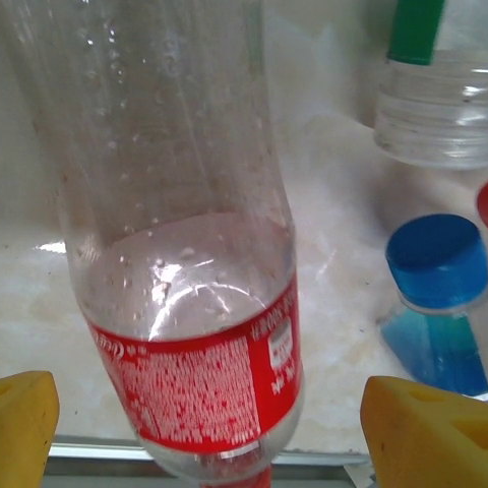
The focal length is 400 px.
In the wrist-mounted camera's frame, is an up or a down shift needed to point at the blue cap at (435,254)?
Up.

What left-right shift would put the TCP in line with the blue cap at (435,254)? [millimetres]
74 mm right.

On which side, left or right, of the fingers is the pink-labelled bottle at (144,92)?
Left.

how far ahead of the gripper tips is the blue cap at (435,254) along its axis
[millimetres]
About 48 mm.

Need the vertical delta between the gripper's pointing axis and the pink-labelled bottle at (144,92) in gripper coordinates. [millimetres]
61 mm up.

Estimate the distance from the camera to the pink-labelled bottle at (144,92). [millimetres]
About 122 mm.

